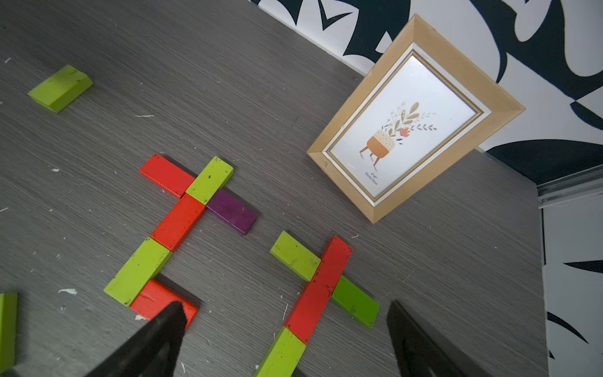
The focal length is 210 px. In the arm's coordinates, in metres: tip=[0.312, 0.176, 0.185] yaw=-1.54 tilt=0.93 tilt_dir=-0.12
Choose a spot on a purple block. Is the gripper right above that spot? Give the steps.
Purple block: pixel (225, 206)
Going straight down, the gripper lands at: (262, 303)
Offset right in the image ≈ -0.055 m
Offset up in the image ≈ 0.102 m
Image right, in the arm's axes = (cos(yaw), sin(yaw)) = (cos(-1.54), sin(-1.54)) = (0.031, -1.000)
Image up, in the arm's axes = (-sin(yaw), cos(yaw)) = (1.000, 0.031)
Move = offset right × image right + offset up × image up = -0.055 × (0.031, -1.000) + 0.102 × (1.000, 0.031) = (0.100, 0.058) m
New position = tip + move = (0.312, 0.176) + (0.100, 0.058) = (0.412, 0.234) m
Distance to move = √(0.100² + 0.058²) = 0.116 m
Lined up (within 0.02 m)? 0.116 ≥ 0.02, so no
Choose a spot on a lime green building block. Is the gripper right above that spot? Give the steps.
Lime green building block: pixel (61, 88)
Going straight down, the gripper lands at: (262, 303)
Offset right in the image ≈ -0.285 m
Offset up in the image ≈ 0.241 m
Image right, in the arm's axes = (cos(yaw), sin(yaw)) = (cos(-1.54), sin(-1.54)) = (0.031, -1.000)
Image up, in the arm's axes = (-sin(yaw), cos(yaw)) = (1.000, 0.031)
Move = offset right × image right + offset up × image up = -0.285 × (0.031, -1.000) + 0.241 × (1.000, 0.031) = (0.232, 0.292) m
New position = tip + move = (0.312, 0.176) + (0.232, 0.292) = (0.544, 0.468) m
Distance to move = √(0.232² + 0.292²) = 0.373 m
Lined up (within 0.02 m)? 0.373 ≥ 0.02, so no
